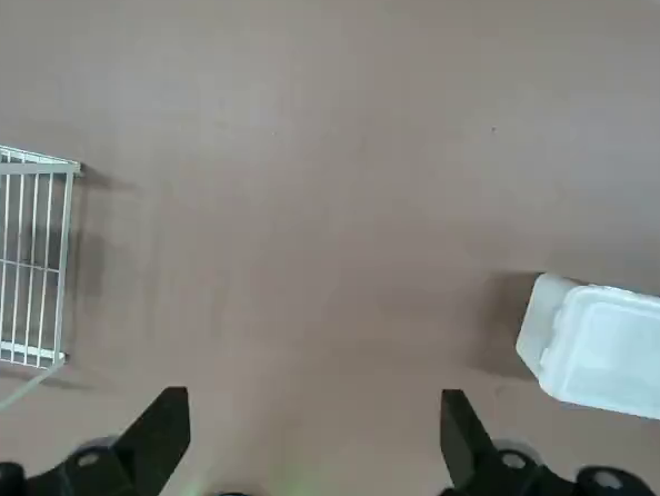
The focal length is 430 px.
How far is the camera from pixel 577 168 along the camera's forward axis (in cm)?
59.8

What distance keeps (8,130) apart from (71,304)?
0.860ft

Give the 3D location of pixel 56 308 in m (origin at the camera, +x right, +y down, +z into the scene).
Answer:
(-0.419, 0.093, 0.663)

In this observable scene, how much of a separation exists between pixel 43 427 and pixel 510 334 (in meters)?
0.763

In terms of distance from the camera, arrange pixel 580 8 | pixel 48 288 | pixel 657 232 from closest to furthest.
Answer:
pixel 580 8 < pixel 657 232 < pixel 48 288

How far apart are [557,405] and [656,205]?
0.335 meters

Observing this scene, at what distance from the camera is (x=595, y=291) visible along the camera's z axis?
1.672 ft

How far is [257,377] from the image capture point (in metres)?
0.674

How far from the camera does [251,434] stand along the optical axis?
2.273 feet

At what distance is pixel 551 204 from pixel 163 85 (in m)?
0.569

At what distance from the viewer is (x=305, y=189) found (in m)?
0.618

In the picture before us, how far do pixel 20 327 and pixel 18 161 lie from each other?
0.829 ft

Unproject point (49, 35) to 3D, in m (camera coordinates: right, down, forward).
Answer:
(-0.378, -0.287, 0.592)

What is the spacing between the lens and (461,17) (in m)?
0.568

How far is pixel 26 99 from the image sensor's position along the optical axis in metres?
0.609

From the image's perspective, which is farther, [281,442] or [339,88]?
[281,442]

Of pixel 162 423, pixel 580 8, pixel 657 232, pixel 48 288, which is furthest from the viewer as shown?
pixel 48 288

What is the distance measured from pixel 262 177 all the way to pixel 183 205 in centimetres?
12.2

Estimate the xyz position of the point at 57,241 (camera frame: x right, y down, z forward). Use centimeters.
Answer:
(-40.3, -0.9, 64.3)

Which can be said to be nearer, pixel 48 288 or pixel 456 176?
pixel 456 176

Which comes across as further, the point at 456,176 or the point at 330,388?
the point at 330,388

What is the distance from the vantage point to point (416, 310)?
64.5cm

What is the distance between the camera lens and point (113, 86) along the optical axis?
0.601 m
